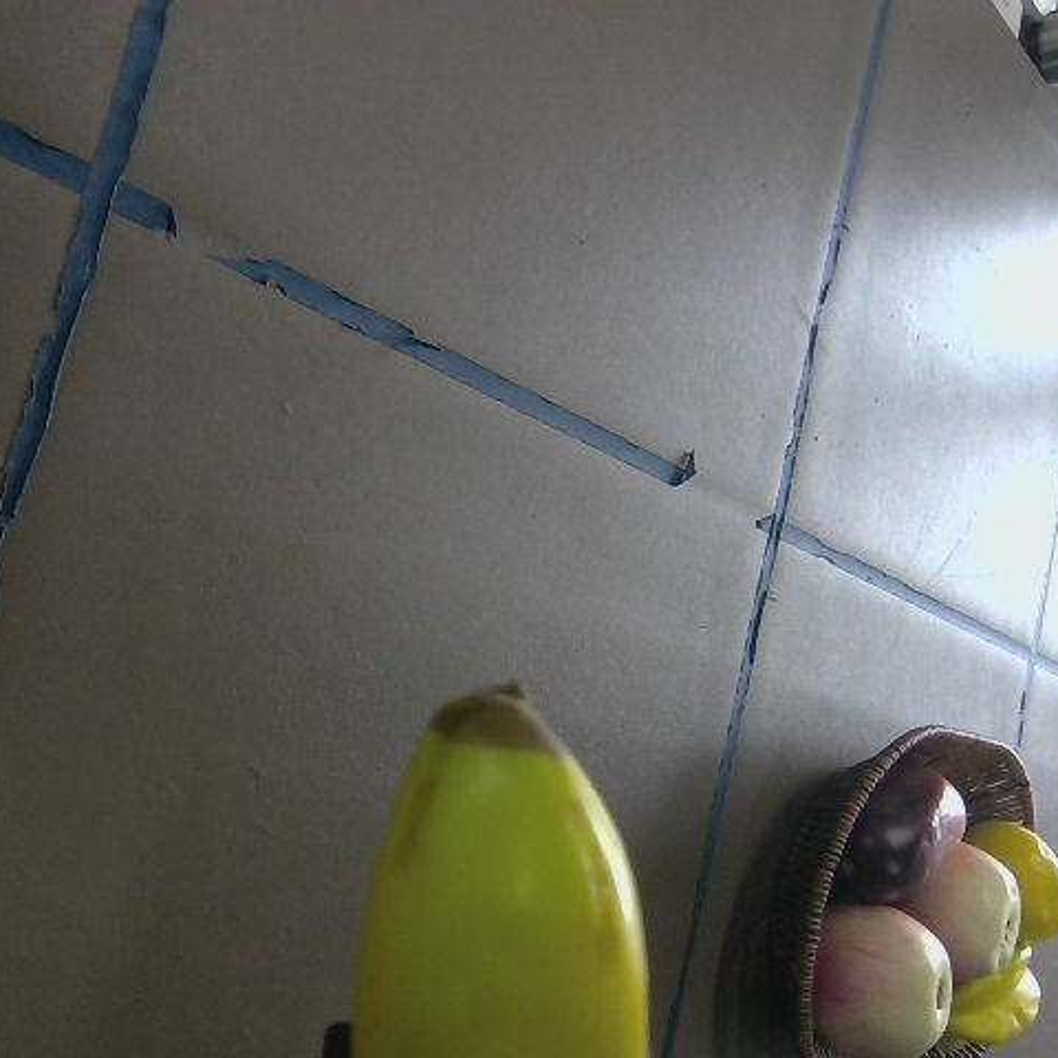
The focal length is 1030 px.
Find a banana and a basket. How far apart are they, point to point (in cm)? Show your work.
Banana: at (503, 931), depth ≈ 11.5 cm
Basket: at (977, 765), depth ≈ 64.9 cm
Difference across the image ≈ 36.3 cm
Depth difference = 64.9 − 11.5 = 53.4 cm
Straight-line distance = √(difference across the image² + depth difference²) = √(36.3² + 53.4²) = 64.6 cm
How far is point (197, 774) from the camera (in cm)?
33.9
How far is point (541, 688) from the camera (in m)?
0.443
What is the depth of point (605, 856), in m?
0.125
